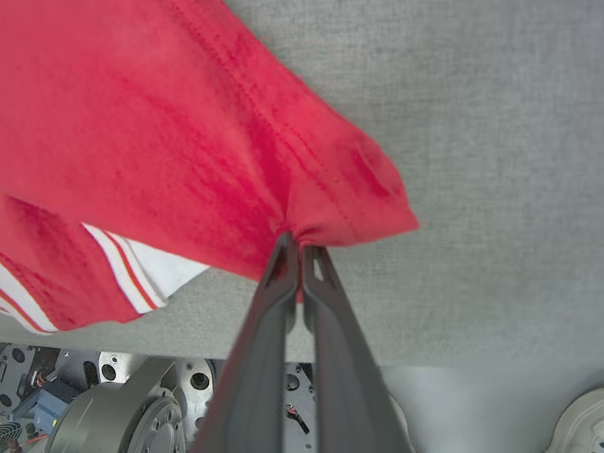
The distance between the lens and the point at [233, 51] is 12 cm.
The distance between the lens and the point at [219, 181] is 14 cm.
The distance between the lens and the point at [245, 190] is 14 cm.
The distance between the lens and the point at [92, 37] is 12 cm.
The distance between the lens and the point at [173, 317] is 18 cm.
